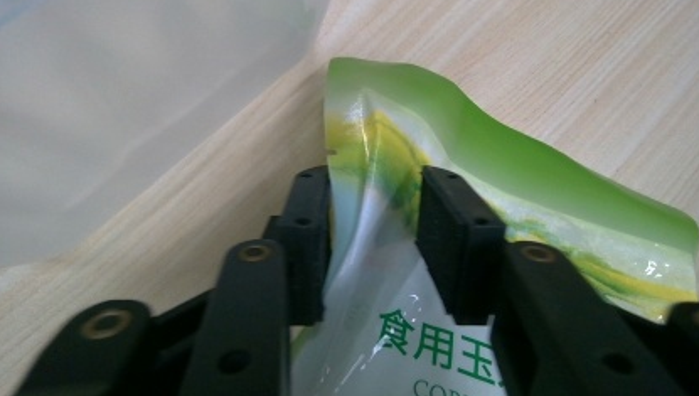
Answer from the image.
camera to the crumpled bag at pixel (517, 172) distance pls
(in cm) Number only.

12.6

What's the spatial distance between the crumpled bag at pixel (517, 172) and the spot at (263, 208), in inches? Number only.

3.5

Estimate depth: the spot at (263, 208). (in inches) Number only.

5.1

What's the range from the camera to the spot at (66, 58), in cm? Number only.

4.9

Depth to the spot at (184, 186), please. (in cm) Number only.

12.5

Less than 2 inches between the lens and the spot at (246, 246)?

No.

